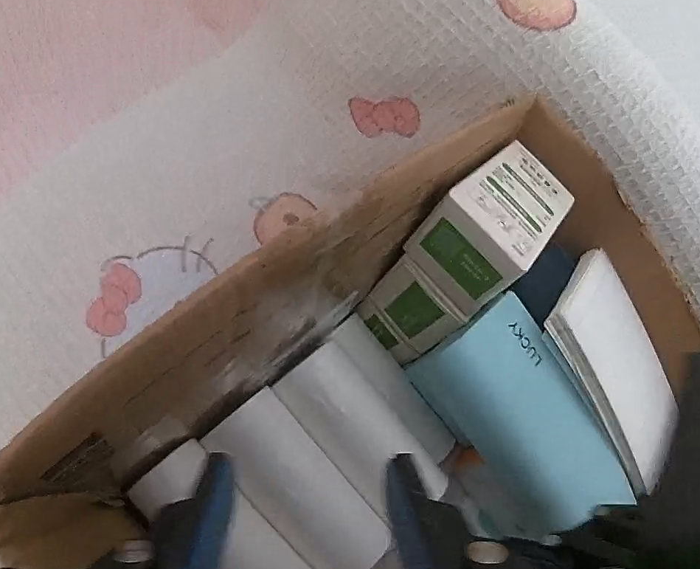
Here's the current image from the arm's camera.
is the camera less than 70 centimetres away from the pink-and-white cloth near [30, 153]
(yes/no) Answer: Yes
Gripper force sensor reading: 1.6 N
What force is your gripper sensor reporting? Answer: My gripper force sensor is reporting 1.6 N.
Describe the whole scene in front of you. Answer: A brown box lies open on a pale textured cloth printed with pink bows and cartoon figures. Inside are several white cylindrical rolls, some small white boxes with green panels, a light blue item and a white item. Blurry dark gripper parts reach in from the lower edge of the view.
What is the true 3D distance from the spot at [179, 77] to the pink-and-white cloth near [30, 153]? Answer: 15.1 centimetres
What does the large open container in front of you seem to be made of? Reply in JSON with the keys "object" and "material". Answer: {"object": "large open container", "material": "cardboard"}
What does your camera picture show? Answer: An open brown box holding white rolls, small white-and-green boxes, a light blue item and a white item sits on a pink-and-white patterned cloth, with dark gripper fingers at the bottom edge.
